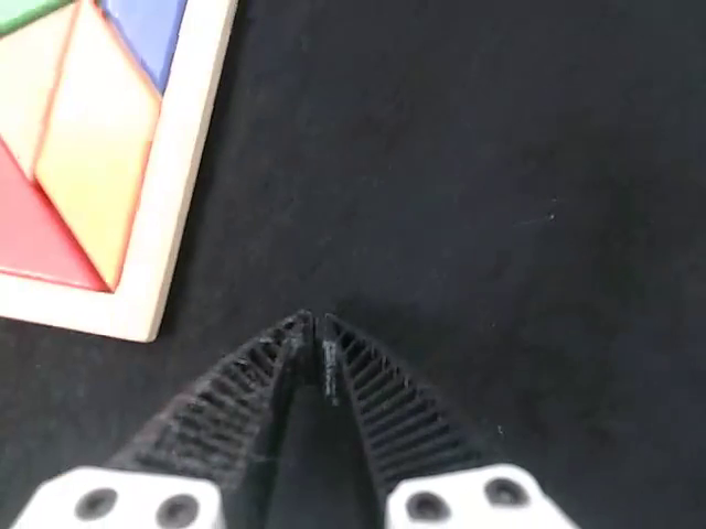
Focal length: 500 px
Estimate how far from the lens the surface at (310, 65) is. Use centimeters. 14.3
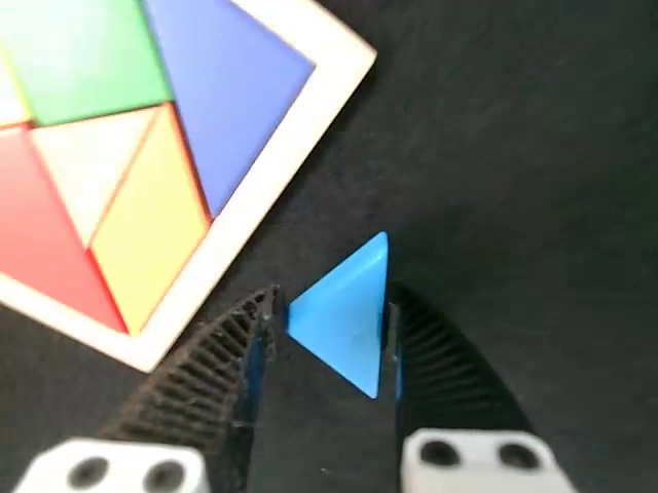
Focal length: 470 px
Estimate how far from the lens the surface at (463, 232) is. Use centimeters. 14.4
